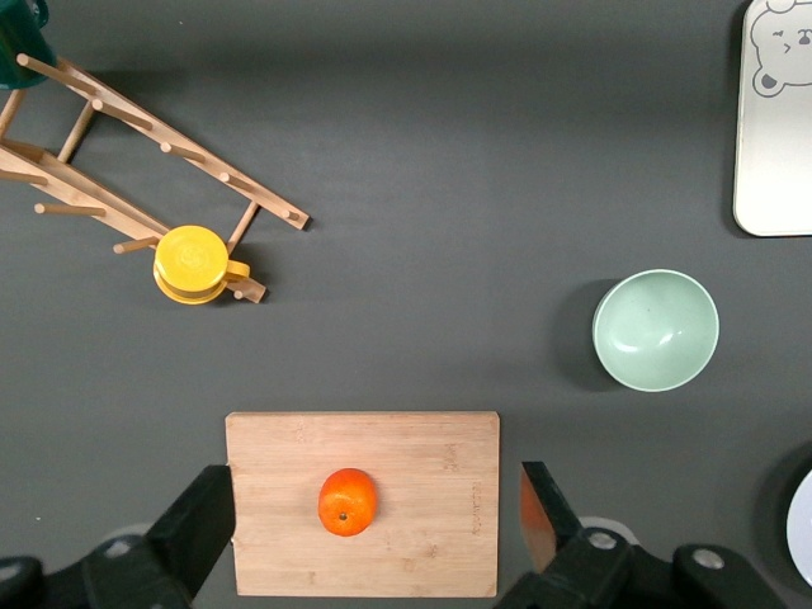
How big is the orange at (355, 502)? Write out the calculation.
True size ~ 6.5 cm
Opposite edges: (319, 502), (376, 502)
Apparent size = 376 - 319 = 57 px
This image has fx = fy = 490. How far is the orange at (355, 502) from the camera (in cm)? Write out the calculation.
Depth = focal length * true size / apparent size = 490 * 6.5 / 57 = 55.9 cm
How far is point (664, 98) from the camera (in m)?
0.558
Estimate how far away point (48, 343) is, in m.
0.604
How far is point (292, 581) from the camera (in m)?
0.622
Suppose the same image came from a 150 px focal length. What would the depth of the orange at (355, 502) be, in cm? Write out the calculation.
Depth = focal length * true size / apparent size = 150 * 6.5 / 57 = 17.1 cm
